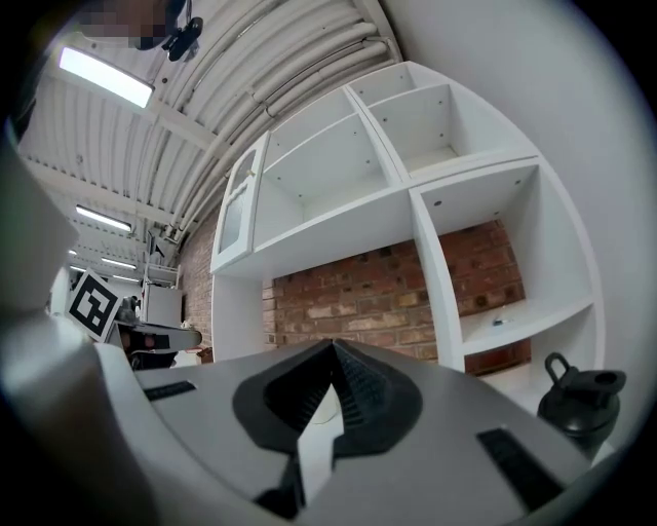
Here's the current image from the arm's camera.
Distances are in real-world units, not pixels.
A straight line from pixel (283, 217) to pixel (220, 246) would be 27.4 cm long.
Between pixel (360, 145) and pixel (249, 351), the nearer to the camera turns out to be pixel (360, 145).
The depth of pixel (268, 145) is 55.9 cm.
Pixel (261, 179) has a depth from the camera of 48.7 cm.
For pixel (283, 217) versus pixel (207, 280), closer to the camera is pixel (283, 217).
